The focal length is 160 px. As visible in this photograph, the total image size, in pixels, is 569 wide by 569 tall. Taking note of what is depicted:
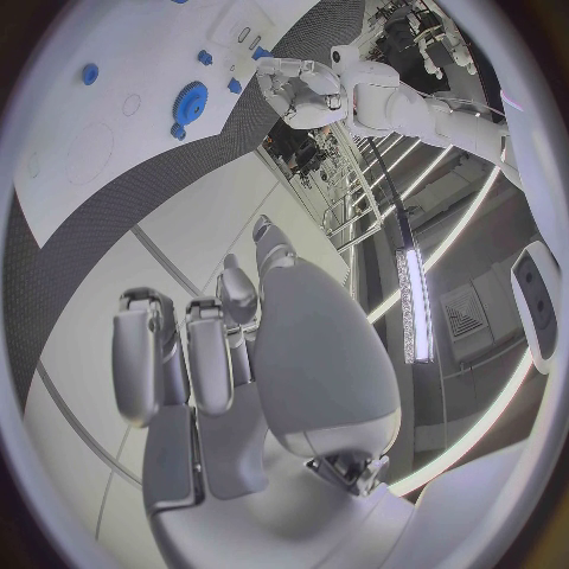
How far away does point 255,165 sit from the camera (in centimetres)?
114.3

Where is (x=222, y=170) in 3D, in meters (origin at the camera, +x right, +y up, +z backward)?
(-0.400, 0.646, -0.989)

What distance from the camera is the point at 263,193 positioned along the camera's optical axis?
1199 millimetres

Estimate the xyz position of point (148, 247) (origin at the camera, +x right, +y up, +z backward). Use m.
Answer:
(-0.709, 0.161, -0.699)

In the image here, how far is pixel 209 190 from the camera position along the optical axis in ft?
3.109

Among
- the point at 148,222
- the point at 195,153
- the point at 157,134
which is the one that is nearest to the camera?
the point at 157,134

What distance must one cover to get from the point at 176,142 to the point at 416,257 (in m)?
0.794

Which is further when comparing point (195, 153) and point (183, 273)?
point (183, 273)

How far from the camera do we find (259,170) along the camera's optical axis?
1.163m

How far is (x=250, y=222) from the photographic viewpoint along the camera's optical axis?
1141 mm

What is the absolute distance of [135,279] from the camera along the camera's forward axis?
0.641 meters

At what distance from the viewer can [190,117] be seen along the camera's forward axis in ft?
0.543

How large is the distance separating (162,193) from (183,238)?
62.5 cm

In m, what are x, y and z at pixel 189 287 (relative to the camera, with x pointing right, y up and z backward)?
(-0.500, -0.015, -0.816)

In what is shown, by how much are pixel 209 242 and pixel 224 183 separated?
1.228ft

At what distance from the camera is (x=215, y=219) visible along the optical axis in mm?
972

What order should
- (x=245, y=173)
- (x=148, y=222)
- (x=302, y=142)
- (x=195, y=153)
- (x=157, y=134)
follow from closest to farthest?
(x=157, y=134) < (x=195, y=153) < (x=148, y=222) < (x=245, y=173) < (x=302, y=142)

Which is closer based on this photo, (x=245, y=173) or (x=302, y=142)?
(x=245, y=173)

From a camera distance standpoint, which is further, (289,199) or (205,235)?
(289,199)

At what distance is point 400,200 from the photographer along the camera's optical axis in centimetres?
55.3

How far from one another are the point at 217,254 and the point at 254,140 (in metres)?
0.599

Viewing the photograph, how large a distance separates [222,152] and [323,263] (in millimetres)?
1127

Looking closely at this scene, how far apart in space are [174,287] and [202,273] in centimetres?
17.5
